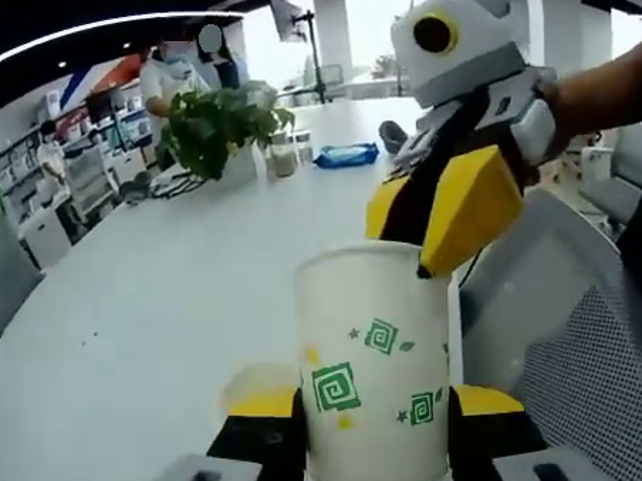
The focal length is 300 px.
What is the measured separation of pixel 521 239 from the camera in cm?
27.6

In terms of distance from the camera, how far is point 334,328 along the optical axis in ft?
0.30

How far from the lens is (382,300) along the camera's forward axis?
9.0 centimetres

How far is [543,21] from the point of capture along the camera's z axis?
2.66 m

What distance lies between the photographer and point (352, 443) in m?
0.08

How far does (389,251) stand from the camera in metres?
0.10

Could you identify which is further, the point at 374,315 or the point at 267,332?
the point at 267,332

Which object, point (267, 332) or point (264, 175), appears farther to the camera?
point (264, 175)

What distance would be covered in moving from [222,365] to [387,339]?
1.059ft

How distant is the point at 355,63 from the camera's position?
4.82 meters

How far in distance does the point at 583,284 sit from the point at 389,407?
0.23 m

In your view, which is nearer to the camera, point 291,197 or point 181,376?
point 181,376

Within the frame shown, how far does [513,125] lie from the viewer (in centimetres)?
9.6

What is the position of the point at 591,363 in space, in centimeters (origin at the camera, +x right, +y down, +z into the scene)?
(20.9, 10.0, 15.0)

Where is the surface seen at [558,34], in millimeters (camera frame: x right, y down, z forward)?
(3394, -3254, 2649)

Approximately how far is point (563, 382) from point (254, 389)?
0.26 metres

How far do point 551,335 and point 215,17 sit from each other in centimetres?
688.6

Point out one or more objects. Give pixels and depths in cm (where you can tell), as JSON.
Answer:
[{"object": "grey mesh chair", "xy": [592, 346]}, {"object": "white paper cup", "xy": [377, 362], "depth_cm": 8.3}, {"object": "potted plant", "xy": [216, 128], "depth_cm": 68.4}]
